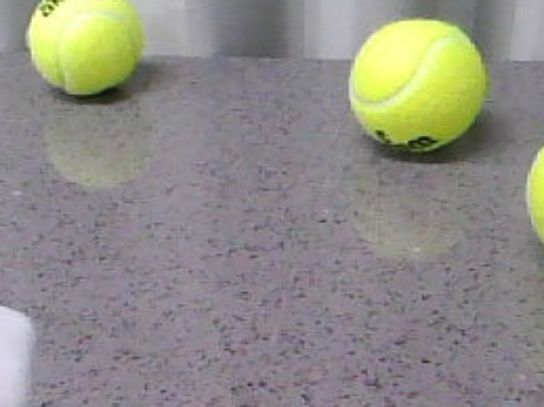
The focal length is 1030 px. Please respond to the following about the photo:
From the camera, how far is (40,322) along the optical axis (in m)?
0.42

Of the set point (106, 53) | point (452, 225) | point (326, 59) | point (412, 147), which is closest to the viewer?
point (452, 225)

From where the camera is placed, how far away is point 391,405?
1.214 ft

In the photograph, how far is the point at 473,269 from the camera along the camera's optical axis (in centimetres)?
44.8

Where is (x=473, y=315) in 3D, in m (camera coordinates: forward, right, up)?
(0.417, 0.079, -0.045)

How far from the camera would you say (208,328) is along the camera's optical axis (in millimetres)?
413

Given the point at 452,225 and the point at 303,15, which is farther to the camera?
the point at 303,15

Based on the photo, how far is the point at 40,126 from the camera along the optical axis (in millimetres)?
592

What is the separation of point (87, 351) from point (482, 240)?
0.602 ft

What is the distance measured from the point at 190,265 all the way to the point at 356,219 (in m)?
0.09

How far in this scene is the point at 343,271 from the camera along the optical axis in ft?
1.47

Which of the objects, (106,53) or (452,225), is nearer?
(452,225)

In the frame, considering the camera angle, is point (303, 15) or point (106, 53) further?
point (303, 15)

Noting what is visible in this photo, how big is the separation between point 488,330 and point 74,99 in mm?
320

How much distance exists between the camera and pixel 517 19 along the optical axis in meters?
0.66

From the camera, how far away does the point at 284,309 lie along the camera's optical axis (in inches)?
16.70

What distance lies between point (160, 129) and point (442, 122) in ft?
0.52

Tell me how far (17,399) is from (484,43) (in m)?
0.48

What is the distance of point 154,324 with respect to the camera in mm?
417

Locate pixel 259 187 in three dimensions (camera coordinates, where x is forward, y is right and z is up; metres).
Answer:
(0.519, -0.006, 0.008)

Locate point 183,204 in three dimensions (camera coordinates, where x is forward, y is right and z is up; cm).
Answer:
(50.6, -4.3, 0.0)

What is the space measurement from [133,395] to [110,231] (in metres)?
0.12

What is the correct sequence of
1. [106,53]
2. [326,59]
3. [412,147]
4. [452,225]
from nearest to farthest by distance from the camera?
[452,225], [412,147], [106,53], [326,59]
